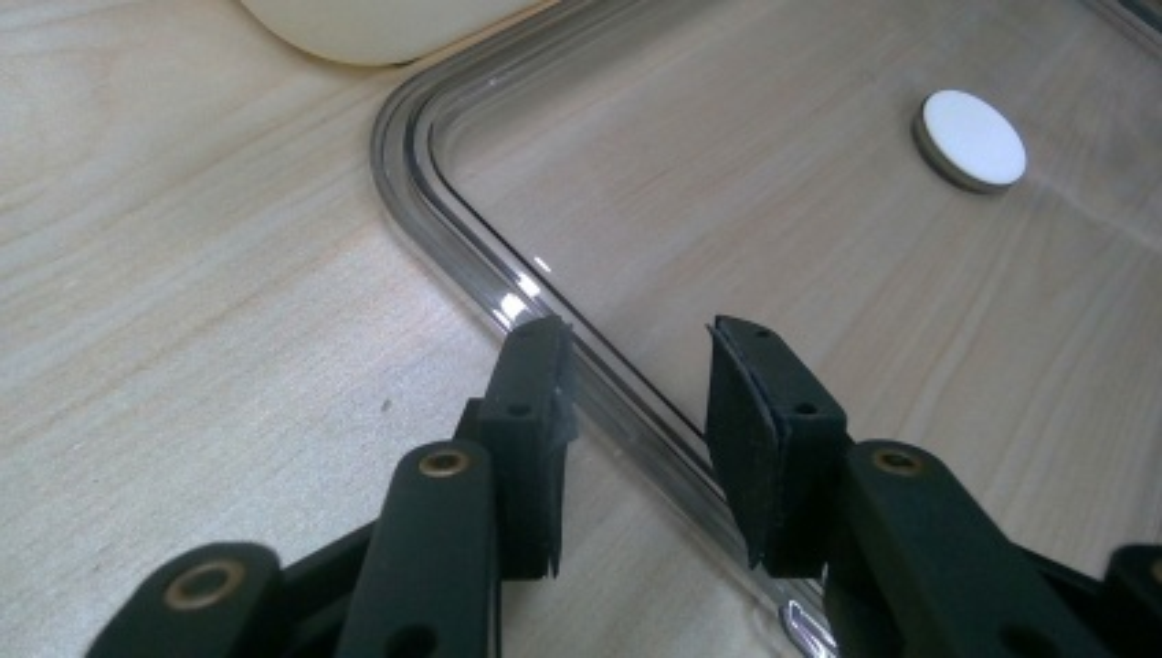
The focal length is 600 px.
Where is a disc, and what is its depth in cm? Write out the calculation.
Position in the image: (971, 138)
Edge pixels: (922, 102), (1016, 182)
Span in pixels = √((1016 - 922)² + (182 - 102)²) = 123 px
Physical span ≈ 3.6 cm
Distance from the camera = focal length · physical span / span in pixels = 600 · 3.6 / 123 = 17.6 cm
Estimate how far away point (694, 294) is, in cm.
13.5
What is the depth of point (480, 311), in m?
0.119
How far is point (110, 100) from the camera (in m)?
0.116
